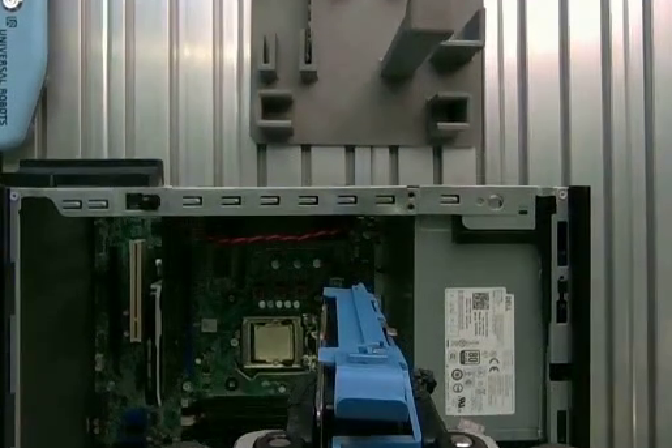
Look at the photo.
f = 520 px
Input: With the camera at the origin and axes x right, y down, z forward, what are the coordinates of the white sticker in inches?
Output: (3.6, 3.4, 12.3)
